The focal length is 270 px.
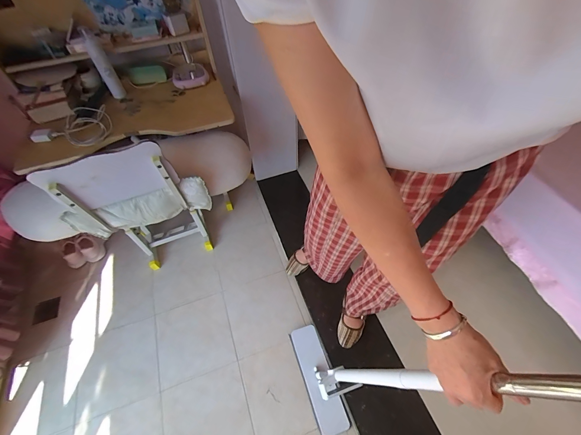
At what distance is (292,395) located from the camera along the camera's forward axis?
98.6cm

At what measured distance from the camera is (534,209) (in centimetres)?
98.7

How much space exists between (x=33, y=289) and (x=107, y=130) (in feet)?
2.528

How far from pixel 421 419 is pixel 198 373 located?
80.2 centimetres

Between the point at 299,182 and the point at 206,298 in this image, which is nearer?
the point at 206,298

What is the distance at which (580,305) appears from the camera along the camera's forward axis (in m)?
0.888

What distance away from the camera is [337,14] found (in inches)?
6.65

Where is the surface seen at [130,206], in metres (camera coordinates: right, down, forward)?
(-0.545, -0.039, 0.918)

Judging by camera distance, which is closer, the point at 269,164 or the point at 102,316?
the point at 102,316

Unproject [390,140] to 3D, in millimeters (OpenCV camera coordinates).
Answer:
(99, -76, 267)

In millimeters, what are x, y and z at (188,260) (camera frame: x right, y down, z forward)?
(-492, 207, 1301)

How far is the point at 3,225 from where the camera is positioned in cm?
119.0

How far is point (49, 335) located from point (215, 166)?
3.194 feet

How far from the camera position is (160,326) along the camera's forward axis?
112.5 cm

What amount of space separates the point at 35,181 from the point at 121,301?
71.1 centimetres

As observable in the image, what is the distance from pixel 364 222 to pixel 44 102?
123.0 cm

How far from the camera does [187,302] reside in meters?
1.195

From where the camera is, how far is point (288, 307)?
1.171 m

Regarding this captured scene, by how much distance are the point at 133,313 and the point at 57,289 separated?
0.380 meters

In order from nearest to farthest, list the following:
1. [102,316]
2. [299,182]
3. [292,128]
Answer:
[102,316]
[292,128]
[299,182]

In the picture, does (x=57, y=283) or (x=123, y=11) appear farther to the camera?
(x=57, y=283)

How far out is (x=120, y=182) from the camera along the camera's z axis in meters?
0.835

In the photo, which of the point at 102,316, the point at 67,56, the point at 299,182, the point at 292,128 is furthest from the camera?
the point at 299,182
